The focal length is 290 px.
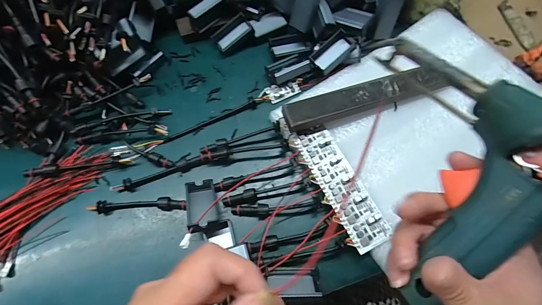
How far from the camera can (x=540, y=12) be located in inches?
15.72

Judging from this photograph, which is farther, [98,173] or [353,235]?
[98,173]

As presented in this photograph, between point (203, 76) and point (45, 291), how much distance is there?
0.922 ft

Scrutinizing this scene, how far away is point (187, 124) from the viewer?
0.34m

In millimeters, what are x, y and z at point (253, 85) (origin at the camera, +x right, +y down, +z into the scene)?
(-23, -86, 367)

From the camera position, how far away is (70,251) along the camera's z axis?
289mm

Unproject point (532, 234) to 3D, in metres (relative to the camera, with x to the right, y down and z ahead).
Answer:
(0.144, 0.045, 0.158)

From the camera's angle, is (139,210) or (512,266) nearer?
(512,266)

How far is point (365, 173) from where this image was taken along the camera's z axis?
0.31 m

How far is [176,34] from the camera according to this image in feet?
1.26

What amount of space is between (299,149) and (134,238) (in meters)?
0.20

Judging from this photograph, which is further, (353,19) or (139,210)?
(353,19)

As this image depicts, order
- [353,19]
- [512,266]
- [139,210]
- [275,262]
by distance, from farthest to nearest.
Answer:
[353,19]
[139,210]
[275,262]
[512,266]

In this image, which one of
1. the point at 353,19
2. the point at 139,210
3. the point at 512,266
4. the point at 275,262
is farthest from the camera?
the point at 353,19

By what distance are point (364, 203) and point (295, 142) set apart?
0.10 metres

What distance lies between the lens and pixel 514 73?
1.075 feet

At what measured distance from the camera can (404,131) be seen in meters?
0.33

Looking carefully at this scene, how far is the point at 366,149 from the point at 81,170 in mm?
314

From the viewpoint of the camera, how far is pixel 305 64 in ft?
1.16

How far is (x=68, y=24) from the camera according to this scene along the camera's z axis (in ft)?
0.98

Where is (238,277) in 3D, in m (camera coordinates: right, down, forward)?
(-0.017, 0.066, 0.151)

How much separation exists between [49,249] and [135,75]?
20.7 centimetres

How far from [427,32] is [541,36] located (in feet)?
0.54
